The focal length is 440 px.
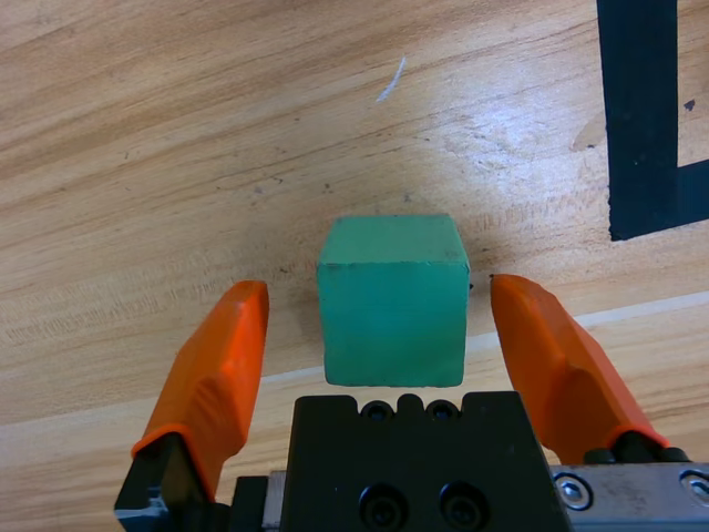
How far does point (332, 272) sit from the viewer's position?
0.379 ft

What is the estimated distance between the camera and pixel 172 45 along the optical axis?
133 millimetres

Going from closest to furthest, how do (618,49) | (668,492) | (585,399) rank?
(668,492)
(585,399)
(618,49)

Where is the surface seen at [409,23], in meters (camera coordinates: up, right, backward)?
(0.071, 0.016, -0.125)

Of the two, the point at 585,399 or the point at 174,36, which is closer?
the point at 585,399

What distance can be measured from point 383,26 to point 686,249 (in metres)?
0.123

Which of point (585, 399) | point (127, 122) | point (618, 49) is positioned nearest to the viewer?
point (585, 399)

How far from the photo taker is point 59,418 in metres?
0.205

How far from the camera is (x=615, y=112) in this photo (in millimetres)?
130

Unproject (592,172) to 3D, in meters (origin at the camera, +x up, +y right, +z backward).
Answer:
(0.031, 0.076, -0.138)

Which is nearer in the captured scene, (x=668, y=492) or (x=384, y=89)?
(x=668, y=492)

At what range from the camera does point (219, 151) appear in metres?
0.145

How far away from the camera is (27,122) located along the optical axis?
0.147m

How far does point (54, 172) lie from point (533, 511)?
175mm

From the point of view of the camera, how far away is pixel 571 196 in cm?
14.1

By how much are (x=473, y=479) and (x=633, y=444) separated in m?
0.037

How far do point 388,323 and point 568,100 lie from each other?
8.6cm

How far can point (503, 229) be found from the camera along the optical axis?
5.83 inches

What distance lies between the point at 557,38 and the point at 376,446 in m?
0.121

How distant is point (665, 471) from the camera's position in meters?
0.071

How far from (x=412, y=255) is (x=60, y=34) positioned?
0.424 feet

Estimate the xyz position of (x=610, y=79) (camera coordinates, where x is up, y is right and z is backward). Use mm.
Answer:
(56, 75, -126)

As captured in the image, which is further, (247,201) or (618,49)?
(247,201)
